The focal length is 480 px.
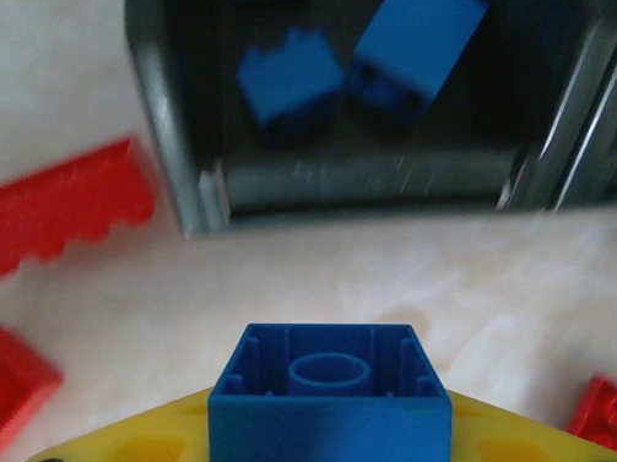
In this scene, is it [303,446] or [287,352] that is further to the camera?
[287,352]

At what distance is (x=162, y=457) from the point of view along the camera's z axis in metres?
0.072

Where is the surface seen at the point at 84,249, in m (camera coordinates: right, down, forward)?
(-0.084, 0.007, 0.183)

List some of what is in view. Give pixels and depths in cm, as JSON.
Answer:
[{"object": "blue brick", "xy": [329, 422], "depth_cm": 6.2}, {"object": "black bin", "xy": [174, 121], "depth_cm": 12.6}]

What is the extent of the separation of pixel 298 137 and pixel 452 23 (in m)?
0.067

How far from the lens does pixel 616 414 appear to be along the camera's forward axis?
6.34 inches

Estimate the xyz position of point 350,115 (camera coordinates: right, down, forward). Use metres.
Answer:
(0.016, -0.045, 0.189)

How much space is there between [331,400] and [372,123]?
0.470 ft

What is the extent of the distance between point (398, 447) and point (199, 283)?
5.18 inches

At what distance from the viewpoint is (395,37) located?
160 mm

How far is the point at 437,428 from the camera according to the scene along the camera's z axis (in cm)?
6.1

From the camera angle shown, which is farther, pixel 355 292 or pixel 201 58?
pixel 355 292

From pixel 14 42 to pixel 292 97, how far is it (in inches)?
4.72

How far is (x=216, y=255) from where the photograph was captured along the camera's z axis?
0.602 feet

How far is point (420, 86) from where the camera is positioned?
159 mm

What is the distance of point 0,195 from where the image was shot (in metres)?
0.159

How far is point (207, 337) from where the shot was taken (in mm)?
180

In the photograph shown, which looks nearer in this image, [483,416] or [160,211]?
[483,416]
